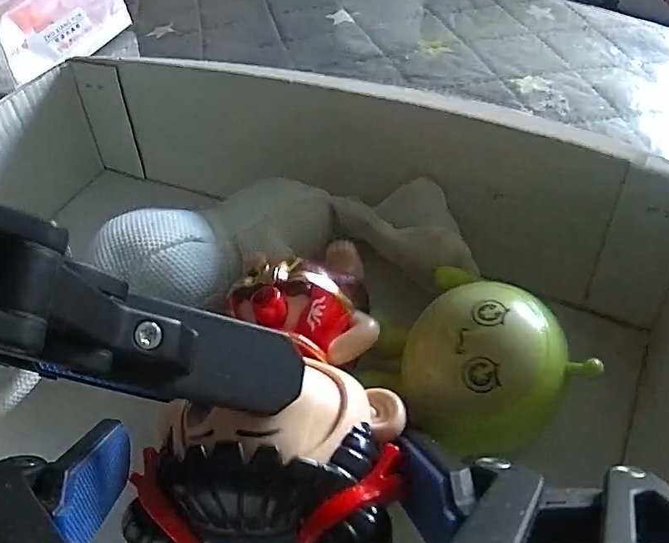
Could you tell me how far apart the spot at 445,213 and the spot at 12,229 really are? In m, please.
Answer:
About 0.161 m.
Which is the far one, the spot at 479,349 or the spot at 22,27?
Answer:
The spot at 22,27.
Camera distance of the spot at 47,475? In m, please.
Answer:
About 0.088 m.
How far is the spot at 47,194 from me, looking through this camera? In m, please.
Answer:
About 0.277 m.
closest to cam between the spot at 445,213 and the spot at 12,229?
Answer:
The spot at 12,229.
Judge whether the spot at 578,387 lies more than 0.099 m away from the camera. (yes/no)
Answer:
Yes.
